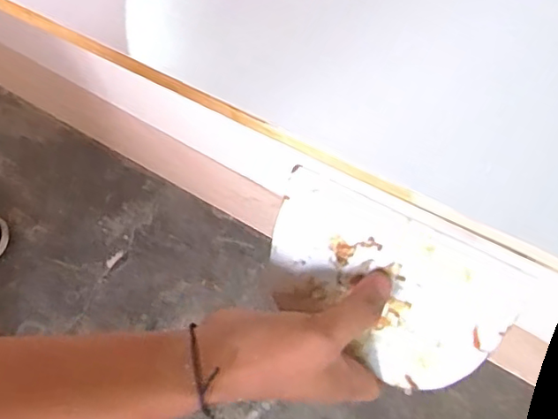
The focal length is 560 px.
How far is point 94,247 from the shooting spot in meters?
0.927

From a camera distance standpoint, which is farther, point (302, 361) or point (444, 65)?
point (444, 65)

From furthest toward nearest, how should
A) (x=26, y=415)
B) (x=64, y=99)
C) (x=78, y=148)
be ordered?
(x=78, y=148) → (x=64, y=99) → (x=26, y=415)

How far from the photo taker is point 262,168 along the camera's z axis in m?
0.704

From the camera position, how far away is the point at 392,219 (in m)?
0.321

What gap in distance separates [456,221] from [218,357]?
0.508ft

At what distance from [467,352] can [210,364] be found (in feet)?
0.503

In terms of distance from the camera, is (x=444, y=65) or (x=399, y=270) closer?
(x=399, y=270)

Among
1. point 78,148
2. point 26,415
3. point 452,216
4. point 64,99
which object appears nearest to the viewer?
point 26,415

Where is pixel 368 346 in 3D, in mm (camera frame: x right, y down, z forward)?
(59, 90, 369)

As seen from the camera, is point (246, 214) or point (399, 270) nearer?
point (399, 270)

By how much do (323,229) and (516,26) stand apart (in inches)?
14.72

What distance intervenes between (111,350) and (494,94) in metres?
0.494

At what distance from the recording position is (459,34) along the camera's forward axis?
60.1 cm

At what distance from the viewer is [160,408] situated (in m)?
0.299

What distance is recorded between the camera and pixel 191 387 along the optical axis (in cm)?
30.6

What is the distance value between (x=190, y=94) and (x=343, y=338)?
0.549ft

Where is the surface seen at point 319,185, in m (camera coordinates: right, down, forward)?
(0.024, -0.014, 0.330)

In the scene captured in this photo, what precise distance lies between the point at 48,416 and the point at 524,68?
55.1 centimetres

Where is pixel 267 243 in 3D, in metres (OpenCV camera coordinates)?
(-0.020, 0.057, 0.938)

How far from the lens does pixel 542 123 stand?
609 millimetres

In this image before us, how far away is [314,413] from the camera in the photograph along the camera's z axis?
0.863 m

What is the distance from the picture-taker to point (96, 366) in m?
0.301
